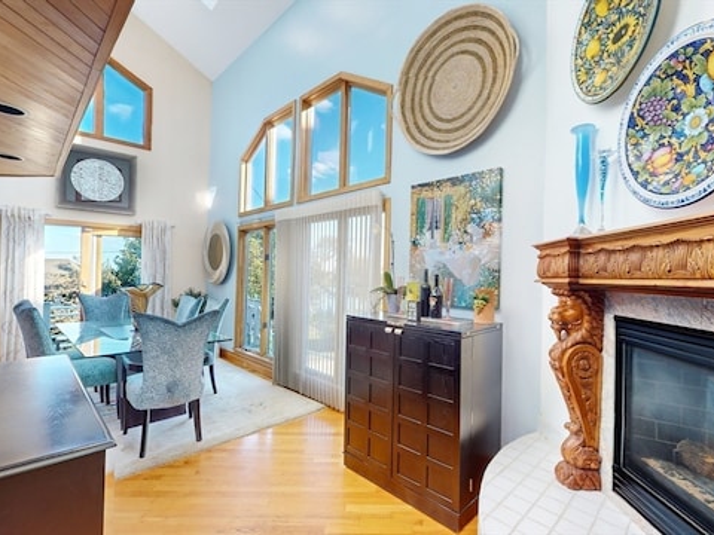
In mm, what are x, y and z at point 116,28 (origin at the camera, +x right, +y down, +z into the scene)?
(-650, -650, 1081)

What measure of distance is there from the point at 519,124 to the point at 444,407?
1805mm

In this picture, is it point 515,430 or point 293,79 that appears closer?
point 515,430

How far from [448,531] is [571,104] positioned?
2402mm

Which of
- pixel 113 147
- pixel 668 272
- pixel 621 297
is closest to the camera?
pixel 668 272

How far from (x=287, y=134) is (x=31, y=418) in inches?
174

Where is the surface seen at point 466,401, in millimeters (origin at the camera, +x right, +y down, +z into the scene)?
(606, 739, 2062)

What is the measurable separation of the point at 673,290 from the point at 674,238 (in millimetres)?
165

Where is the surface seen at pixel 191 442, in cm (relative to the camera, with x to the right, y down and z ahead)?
(-127, 135, 302)

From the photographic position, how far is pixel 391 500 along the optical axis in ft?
7.59

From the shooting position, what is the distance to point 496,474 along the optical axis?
5.85ft

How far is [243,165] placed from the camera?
575 centimetres

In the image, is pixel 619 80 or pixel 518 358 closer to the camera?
pixel 619 80

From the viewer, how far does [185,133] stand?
21.2 ft

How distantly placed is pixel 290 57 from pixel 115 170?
125 inches

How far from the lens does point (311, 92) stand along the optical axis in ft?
14.2

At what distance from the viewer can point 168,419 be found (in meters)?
3.48

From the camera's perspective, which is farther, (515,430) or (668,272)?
(515,430)

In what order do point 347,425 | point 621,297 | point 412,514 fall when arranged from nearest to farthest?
1. point 621,297
2. point 412,514
3. point 347,425

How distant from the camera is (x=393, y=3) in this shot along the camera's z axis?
327 cm

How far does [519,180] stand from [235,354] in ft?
15.2

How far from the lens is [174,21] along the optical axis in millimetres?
5723

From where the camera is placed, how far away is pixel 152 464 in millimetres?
2716
